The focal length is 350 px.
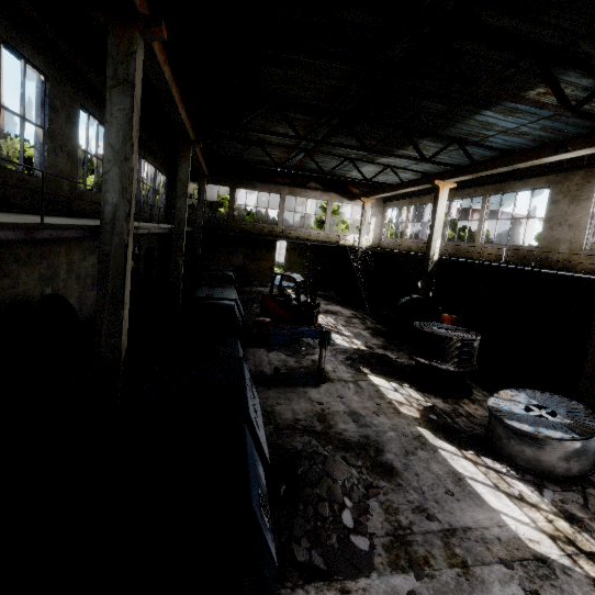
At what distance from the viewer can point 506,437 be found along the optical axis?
300 inches

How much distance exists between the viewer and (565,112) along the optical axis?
8814mm

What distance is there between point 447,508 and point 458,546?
0.75 m

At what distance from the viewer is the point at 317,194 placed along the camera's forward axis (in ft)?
96.2

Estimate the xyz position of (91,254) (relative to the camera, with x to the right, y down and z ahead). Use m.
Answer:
(-7.61, -1.64, 13.12)

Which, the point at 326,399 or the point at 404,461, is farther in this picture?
the point at 326,399

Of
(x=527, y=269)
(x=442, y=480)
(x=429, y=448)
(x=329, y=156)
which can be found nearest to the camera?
(x=442, y=480)

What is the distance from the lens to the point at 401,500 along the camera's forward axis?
20.3 ft

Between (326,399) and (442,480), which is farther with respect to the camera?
(326,399)

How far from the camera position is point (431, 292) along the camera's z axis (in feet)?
73.7

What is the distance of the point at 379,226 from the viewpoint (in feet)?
101

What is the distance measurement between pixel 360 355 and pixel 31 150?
22.7m

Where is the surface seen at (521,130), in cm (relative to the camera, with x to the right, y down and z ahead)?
(910, -680, 1368)

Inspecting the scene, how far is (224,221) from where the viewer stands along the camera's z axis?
28.3 meters

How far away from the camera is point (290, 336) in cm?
930

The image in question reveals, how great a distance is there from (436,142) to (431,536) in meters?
16.5

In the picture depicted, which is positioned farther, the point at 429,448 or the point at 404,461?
the point at 429,448

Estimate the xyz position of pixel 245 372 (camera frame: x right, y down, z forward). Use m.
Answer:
(-0.90, 1.30, 6.24)

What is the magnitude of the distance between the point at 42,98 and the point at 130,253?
18.8ft

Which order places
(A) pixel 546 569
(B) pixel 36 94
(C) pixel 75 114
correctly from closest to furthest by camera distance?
(A) pixel 546 569
(B) pixel 36 94
(C) pixel 75 114

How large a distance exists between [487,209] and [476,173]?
14.1 ft

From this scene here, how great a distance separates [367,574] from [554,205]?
1559 centimetres

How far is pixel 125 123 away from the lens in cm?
623
